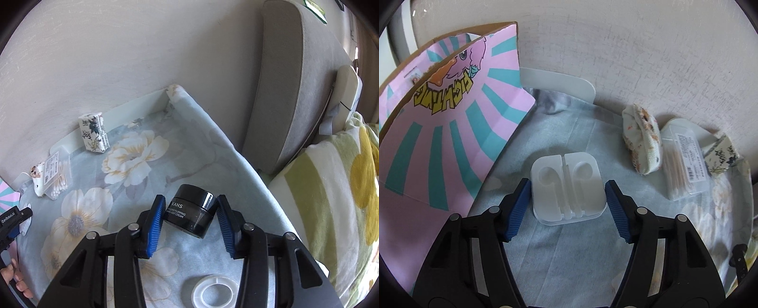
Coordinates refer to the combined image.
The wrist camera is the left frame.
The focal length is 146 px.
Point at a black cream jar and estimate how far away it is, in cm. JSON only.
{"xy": [191, 214], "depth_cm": 9.1}
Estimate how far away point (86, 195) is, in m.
0.150
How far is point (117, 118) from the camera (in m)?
0.221
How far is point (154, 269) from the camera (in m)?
0.097
